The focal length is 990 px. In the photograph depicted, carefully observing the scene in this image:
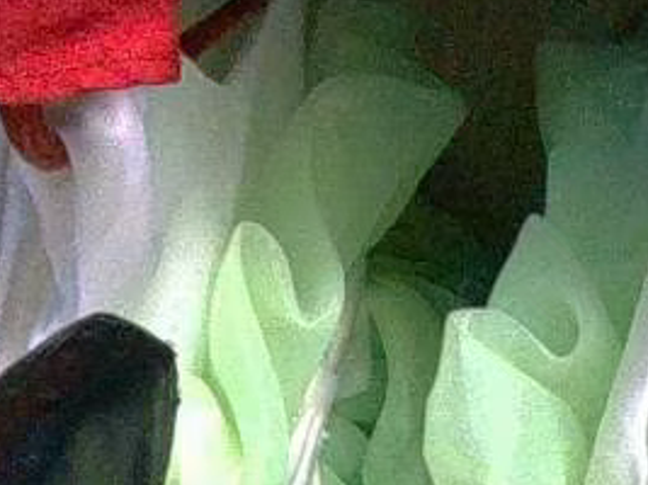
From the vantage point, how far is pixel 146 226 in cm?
22.6

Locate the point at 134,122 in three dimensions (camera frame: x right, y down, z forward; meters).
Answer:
(-0.037, -0.024, 0.204)

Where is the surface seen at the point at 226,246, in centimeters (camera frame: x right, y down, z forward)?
(-2.4, 0.1, 24.9)

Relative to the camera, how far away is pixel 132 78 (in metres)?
0.170

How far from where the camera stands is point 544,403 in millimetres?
203

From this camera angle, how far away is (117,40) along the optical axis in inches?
6.48

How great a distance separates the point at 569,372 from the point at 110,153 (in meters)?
0.105

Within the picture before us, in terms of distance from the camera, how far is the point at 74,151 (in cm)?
20.5

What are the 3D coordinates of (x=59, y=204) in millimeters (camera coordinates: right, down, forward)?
(-56, -8, 219)

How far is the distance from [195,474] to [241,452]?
13 mm

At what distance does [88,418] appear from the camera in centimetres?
7.7

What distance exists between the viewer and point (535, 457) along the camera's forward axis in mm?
201

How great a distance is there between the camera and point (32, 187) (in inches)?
8.56

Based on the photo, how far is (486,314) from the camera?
0.711ft
